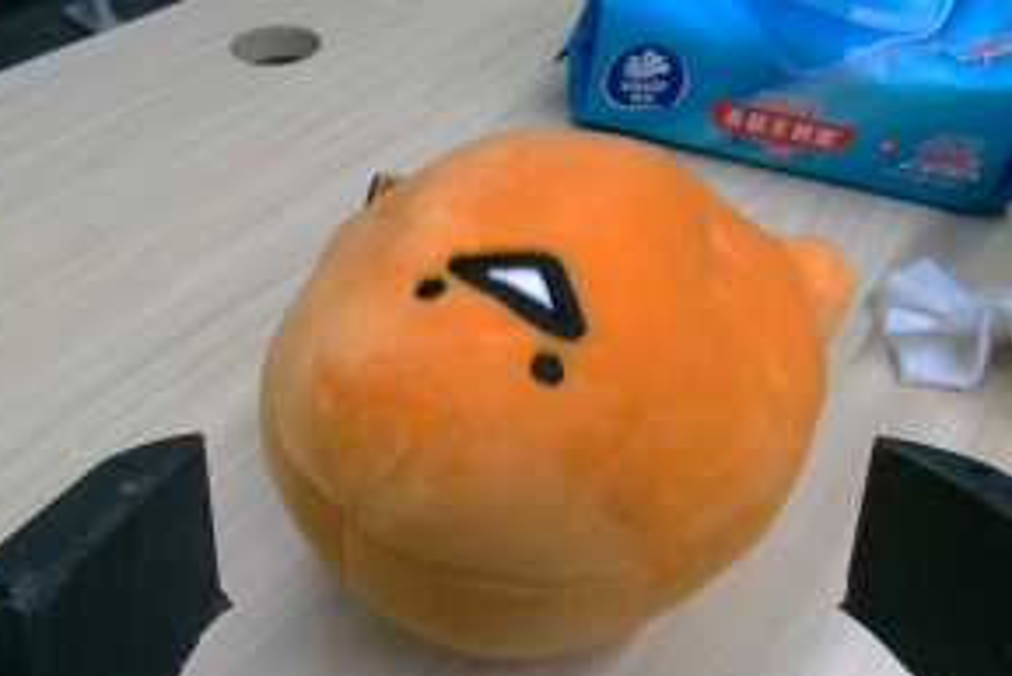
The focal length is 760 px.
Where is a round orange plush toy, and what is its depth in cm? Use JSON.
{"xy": [544, 387], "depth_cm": 13.1}
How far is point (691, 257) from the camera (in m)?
0.150
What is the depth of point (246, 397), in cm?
25.6
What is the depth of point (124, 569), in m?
0.074
